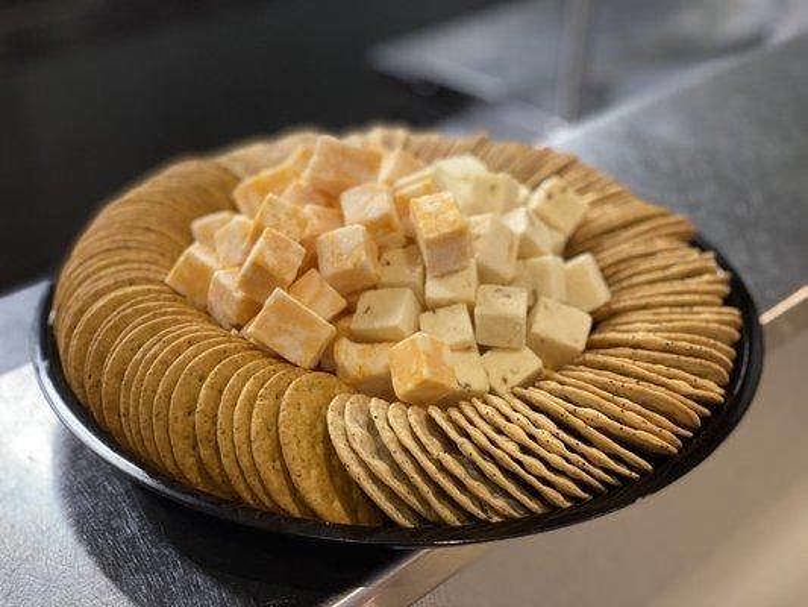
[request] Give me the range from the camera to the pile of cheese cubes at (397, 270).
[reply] around 66.1 centimetres
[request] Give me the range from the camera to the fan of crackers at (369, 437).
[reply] around 58.4 centimetres
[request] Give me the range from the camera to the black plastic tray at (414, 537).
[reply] around 55.2 centimetres
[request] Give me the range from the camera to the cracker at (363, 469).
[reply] around 57.1 centimetres
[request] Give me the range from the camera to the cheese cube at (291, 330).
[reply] around 61.9 centimetres
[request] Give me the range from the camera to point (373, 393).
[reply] around 62.4 centimetres
